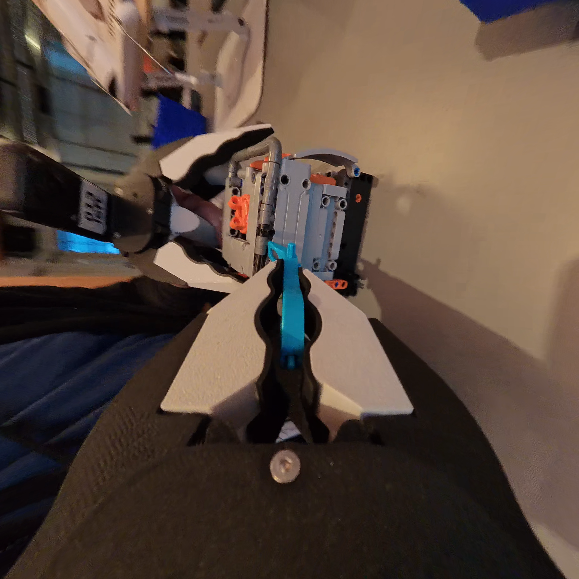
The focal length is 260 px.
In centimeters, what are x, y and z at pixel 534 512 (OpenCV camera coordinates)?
(13.0, 11.8, 13.6)

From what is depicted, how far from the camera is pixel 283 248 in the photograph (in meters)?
0.158

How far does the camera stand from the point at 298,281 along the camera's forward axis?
0.391 ft

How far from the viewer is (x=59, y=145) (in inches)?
181.83

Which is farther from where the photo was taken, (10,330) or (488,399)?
(10,330)

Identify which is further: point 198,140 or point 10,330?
point 10,330

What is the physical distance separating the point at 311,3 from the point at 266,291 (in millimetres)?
359

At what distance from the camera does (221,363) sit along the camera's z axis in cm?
7.5

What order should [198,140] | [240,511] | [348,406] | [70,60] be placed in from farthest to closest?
1. [70,60]
2. [198,140]
3. [348,406]
4. [240,511]

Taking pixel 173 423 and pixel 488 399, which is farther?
pixel 488 399

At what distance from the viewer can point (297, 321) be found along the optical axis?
96mm

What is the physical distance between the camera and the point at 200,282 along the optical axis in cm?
20.6

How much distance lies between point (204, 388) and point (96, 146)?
6.711m

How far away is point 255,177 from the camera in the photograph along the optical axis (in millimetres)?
184

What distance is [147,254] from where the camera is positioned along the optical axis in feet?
0.739

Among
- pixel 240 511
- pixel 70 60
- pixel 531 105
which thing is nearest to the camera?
pixel 240 511

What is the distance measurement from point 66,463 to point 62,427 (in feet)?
0.125

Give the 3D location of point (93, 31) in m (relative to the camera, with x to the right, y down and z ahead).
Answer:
(-0.274, -0.360, 0.357)

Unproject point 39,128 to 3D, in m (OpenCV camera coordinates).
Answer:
(-4.292, -2.767, 4.379)

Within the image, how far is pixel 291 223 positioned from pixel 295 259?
36 mm

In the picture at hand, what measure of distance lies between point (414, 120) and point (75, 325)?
40.8cm

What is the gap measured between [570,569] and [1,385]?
0.444 meters

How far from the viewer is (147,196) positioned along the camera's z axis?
0.727 ft
